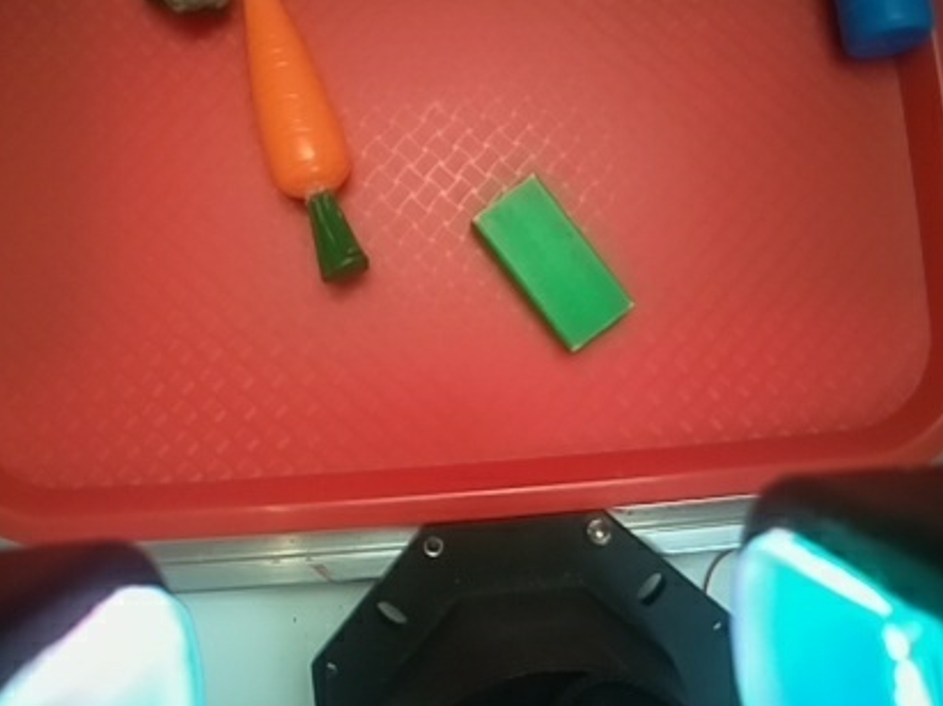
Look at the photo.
**Question:** What would you say the width of the green block is in mm? Leave out the unit.
**Answer:** 32

**Question:** Can you estimate how long the green block is in mm? Leave out the unit.
**Answer:** 63

**Question:** How distant is the tray seen at x=443, y=491 from the green block seen at x=554, y=264 in mm? Leave out the unit.
**Answer:** 92

